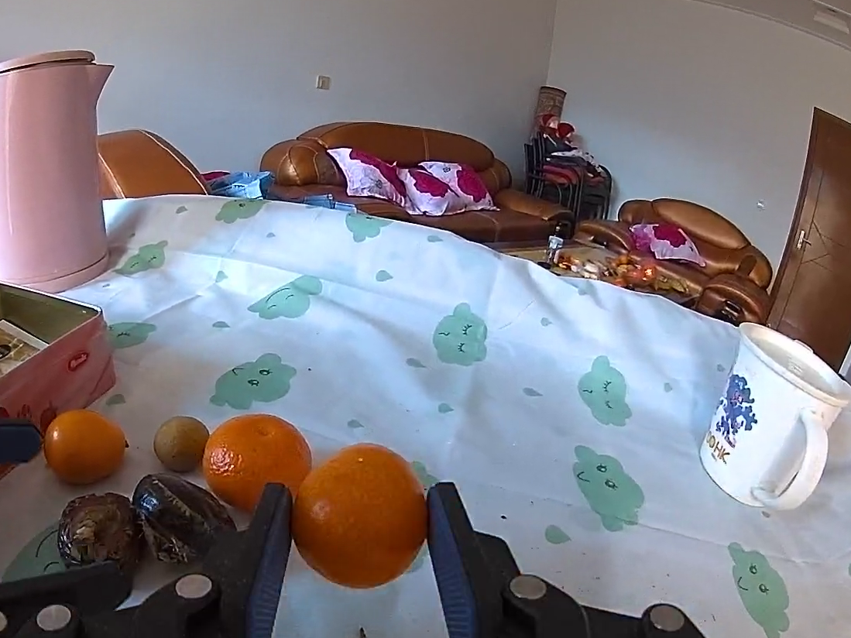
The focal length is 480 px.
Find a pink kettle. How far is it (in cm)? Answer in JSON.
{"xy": [38, 222], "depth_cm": 34.7}
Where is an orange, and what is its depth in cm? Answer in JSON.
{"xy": [360, 509], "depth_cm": 11.0}
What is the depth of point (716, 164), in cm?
274.0
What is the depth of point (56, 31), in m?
1.501
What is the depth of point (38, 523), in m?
0.172
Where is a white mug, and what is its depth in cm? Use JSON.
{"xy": [756, 456], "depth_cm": 21.3}
